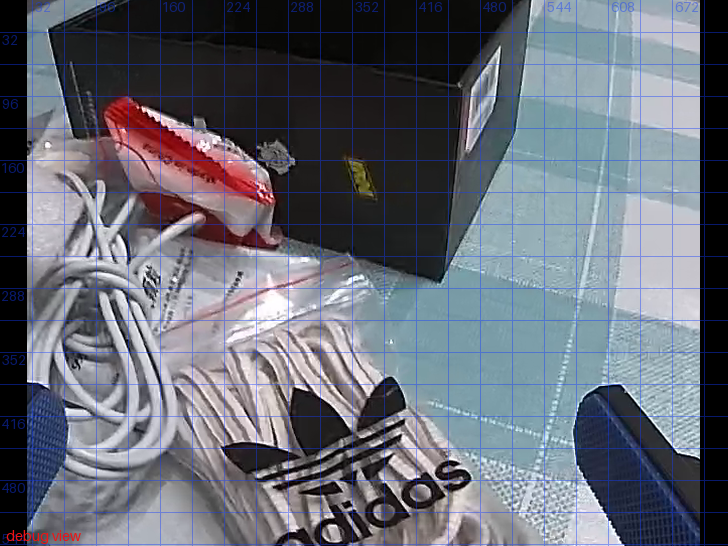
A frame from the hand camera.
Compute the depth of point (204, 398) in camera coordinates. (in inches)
6.0
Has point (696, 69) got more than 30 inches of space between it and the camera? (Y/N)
N
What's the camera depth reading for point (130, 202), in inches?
7.7
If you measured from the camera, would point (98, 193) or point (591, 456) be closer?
point (591, 456)
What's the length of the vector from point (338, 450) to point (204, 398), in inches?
1.5
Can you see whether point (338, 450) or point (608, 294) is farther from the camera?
point (608, 294)
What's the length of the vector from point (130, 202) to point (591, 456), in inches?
6.3
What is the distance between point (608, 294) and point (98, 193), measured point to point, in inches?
7.1
